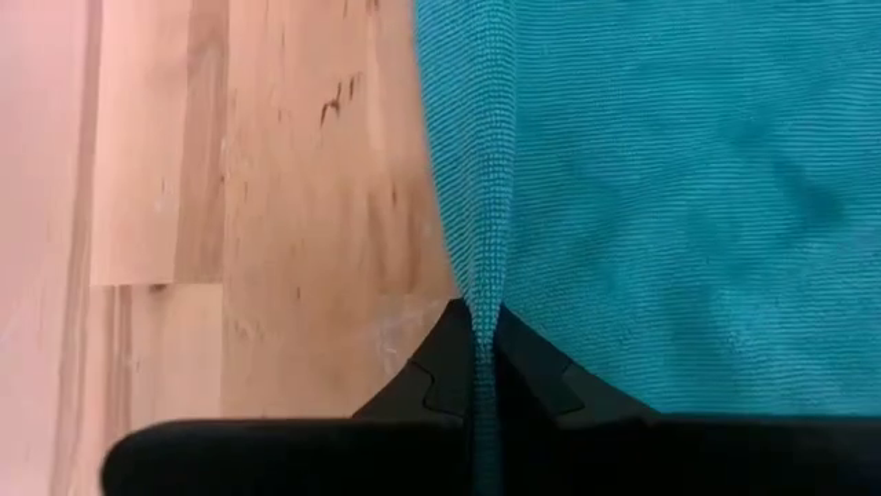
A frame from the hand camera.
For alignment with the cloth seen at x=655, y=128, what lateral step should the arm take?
Around 0.046 meters right.
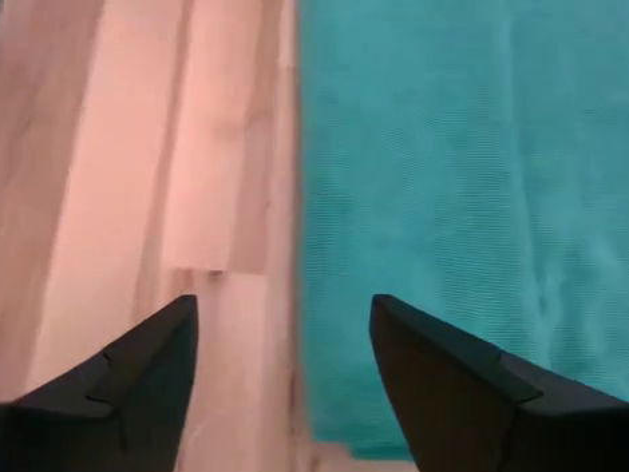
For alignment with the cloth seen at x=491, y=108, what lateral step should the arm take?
Around 0.109 meters right.
